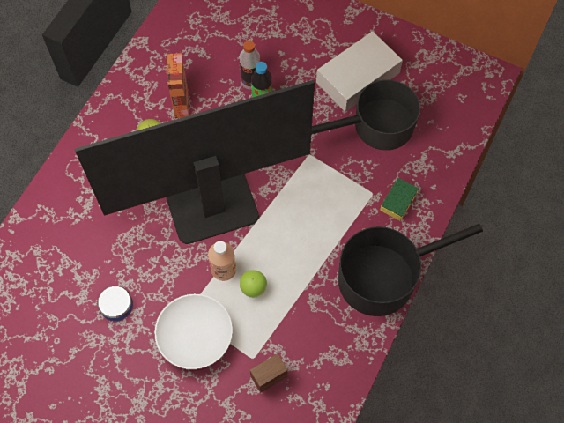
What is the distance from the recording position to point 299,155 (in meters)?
2.198

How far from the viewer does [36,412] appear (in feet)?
6.822

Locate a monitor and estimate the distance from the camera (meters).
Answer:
(202, 160), 2.045 meters

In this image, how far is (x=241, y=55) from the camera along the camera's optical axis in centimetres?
234.2

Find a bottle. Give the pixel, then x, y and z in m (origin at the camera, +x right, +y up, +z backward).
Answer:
(248, 63), at (-0.092, 0.401, -2.342)

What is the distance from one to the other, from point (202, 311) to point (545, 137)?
1.883 metres

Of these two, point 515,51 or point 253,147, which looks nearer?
point 253,147

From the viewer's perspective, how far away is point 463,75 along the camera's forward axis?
247.9 centimetres

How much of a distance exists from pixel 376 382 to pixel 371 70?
1.192 metres

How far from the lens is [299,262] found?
2240 mm

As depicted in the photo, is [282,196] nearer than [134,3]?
Yes

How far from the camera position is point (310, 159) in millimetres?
2363

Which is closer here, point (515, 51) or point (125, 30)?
point (515, 51)

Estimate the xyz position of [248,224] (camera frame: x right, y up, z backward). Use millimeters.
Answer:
(-89, -34, -2273)

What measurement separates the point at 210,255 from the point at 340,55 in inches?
27.84

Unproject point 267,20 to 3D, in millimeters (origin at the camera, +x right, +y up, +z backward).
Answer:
(-43, 563, -2555)

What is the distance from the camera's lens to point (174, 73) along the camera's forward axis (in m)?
2.272

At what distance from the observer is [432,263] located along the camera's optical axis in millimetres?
3244

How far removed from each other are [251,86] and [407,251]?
62.2cm
